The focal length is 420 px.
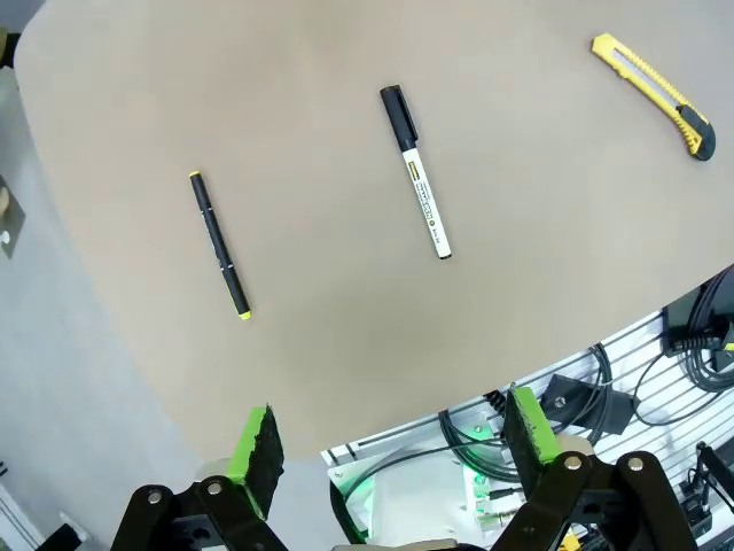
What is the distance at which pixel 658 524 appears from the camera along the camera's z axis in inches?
2.45

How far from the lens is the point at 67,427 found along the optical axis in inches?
67.08

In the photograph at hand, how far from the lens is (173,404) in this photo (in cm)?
40.2

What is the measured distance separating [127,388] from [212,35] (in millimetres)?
1673

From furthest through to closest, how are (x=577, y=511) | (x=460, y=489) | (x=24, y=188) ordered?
1. (x=24, y=188)
2. (x=460, y=489)
3. (x=577, y=511)

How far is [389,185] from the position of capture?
31.5 centimetres

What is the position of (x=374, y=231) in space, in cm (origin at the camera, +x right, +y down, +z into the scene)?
(0.8, -3.6, 32.6)

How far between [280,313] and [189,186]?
0.138 metres

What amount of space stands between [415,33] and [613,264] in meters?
0.246

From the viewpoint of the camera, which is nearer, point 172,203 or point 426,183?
point 426,183

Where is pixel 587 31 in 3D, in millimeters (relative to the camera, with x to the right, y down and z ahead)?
(180, -198, 259)

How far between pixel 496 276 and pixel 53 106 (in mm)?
482

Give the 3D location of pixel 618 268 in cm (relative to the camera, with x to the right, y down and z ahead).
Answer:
(21.5, -0.8, 30.6)

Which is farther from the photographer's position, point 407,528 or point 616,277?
point 407,528

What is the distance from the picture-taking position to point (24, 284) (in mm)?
1496

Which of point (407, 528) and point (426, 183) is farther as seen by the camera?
point (407, 528)

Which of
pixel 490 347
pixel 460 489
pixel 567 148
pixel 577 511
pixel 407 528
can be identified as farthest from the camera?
pixel 460 489

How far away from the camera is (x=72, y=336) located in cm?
152.1

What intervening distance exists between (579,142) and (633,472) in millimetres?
278

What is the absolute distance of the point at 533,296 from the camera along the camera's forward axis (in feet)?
1.057

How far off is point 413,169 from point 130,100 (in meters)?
0.271

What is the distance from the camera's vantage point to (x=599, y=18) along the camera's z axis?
254mm

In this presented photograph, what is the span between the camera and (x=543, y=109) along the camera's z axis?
283 millimetres
